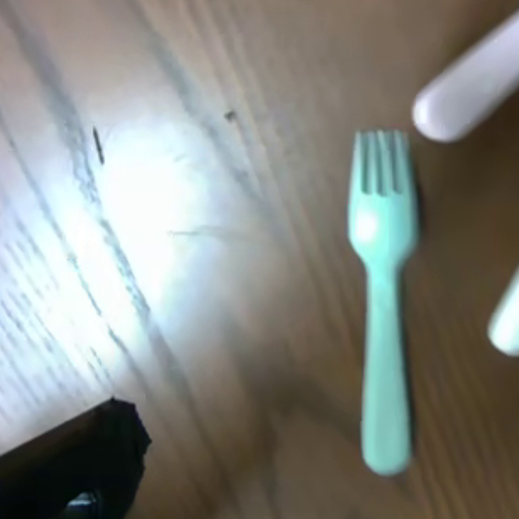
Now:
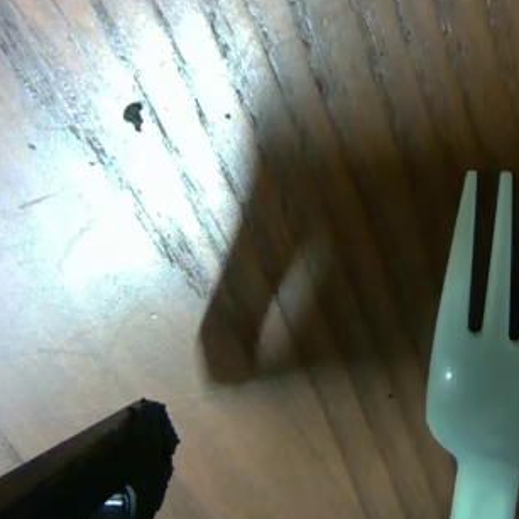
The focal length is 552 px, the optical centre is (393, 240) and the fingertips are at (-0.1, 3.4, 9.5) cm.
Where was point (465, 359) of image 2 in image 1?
[363, 206]
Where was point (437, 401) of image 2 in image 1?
[353, 229]
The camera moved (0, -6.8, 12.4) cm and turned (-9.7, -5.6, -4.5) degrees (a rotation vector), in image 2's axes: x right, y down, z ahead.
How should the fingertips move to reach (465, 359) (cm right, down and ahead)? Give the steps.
Same point in image 1: (363, 206)
Lens distortion: small
Without the rotation = (363, 206) rotated by (9.7, 5.6, 4.5) degrees = (424, 110)
Disparity in y = 110 - 359 = -249 px
Pixels from centre = 110 - 240 = -130 px
Depth = (focal length × move down - pixels from centre × move ahead) / disparity = (552 × (-6.8) - (-130) × 12.4) / (-249) = (-3753.6 - (-1612)) / (-249) = -2141.6 / (-249) = 8.6 cm
Right of the camera = (x - centre x) × depth / focal length = (465 - 393) × 8.6 / 552 = 1.1 cm
Down from the camera = (y - centre y) × depth / focal length = (359 - 240) × 8.6 / 552 = 1.9 cm
From the fingertips = (right, down, depth) - fingertips = (1.1, 1.9, 8.6) - (-0.1, 3.4, 9.5) = (1.2, -1.5, -0.9) cm
Between the fingers? maybe
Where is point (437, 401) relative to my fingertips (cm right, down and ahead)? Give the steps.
Same point in image 1: (353, 229)
Lens distortion: small
Without the rotation = (353, 229) rotated by (9.7, 5.6, 4.5) degrees = (412, 133)
Disparity in y = 133 - 401 = -268 px
Pixels from centre = 133 - 240 = -107 px
Depth = (focal length × move down - pixels from centre × move ahead) / disparity = (552 × (-6.8) - (-107) × 12.4) / (-268) = (-3753.6 - (-1326.8)) / (-268) = -2426.8 / (-268) = 9.1 cm
Right of the camera = (x - centre x) × depth / focal length = (437 - 393) × 9.1 / 552 = 0.7 cm
Down from the camera = (y - centre y) × depth / focal length = (401 - 240) × 9.1 / 552 = 2.7 cm
From the fingertips = (right, down, depth) - fingertips = (0.7, 2.7, 9.1) - (-0.1, 3.4, 9.5) = (0.8, -0.7, -0.4) cm
Between the fingers? yes
